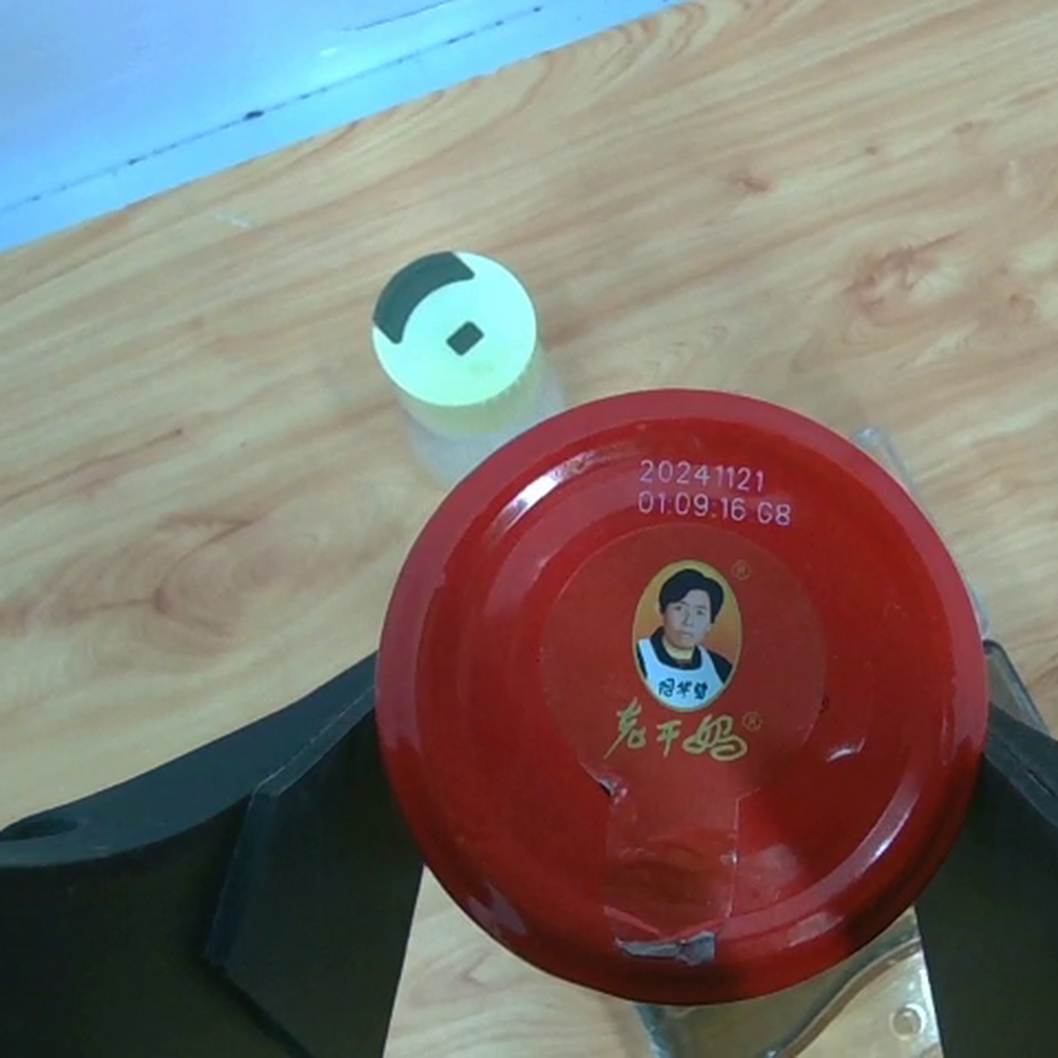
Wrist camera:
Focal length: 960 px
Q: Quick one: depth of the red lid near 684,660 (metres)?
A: 0.099 metres
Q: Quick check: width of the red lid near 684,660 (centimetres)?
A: 6.3 centimetres
